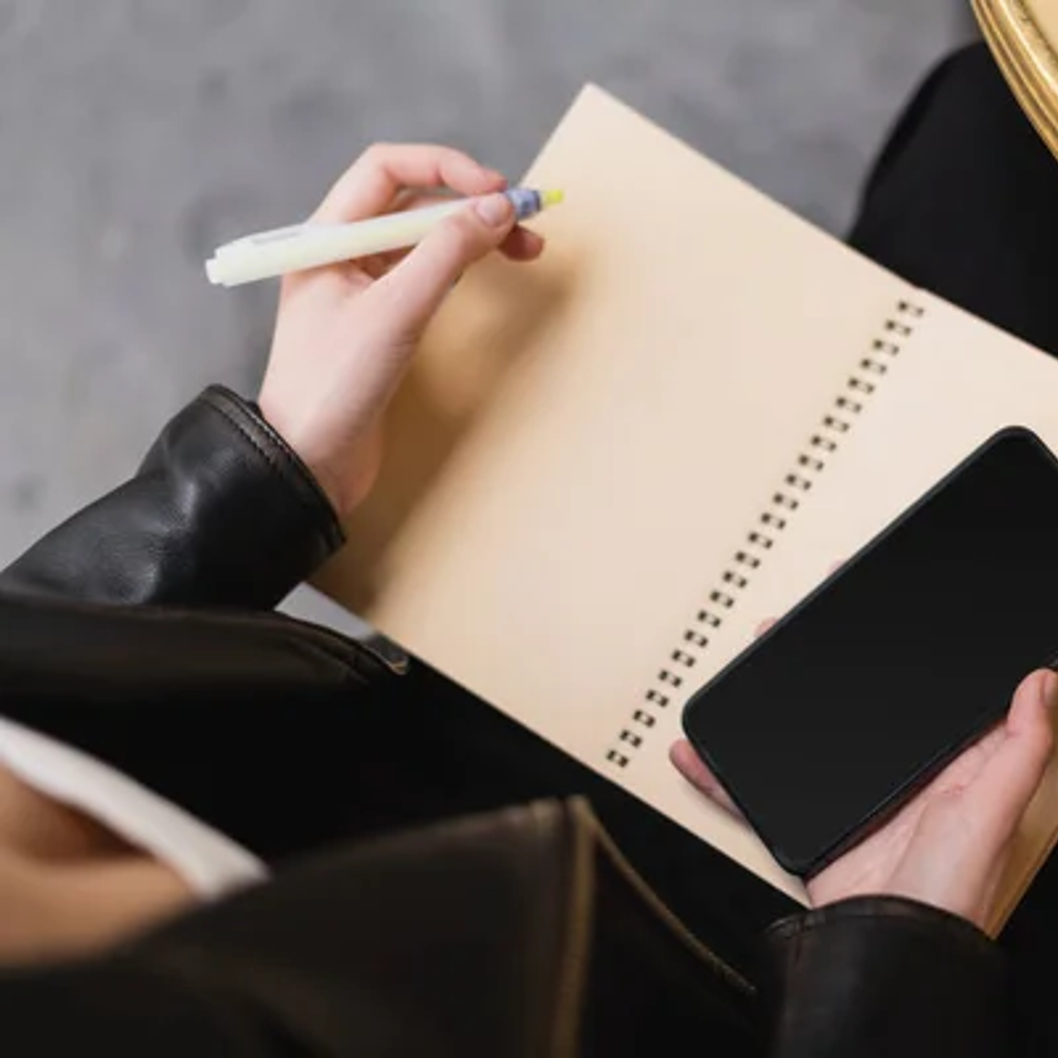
Say which is physically larger, the notebook spiral binding seen at (771,527) or the white marker pen seen at (345,239). -> It'd be the notebook spiral binding.
What's the grasp width for the white marker pen seen at (345,239)? -> It's about 1.2 centimeters across.
How far does the spiral notebook seen at (726,469) lie from the point of view of this shot? -> Estimated at 85.8 centimeters.
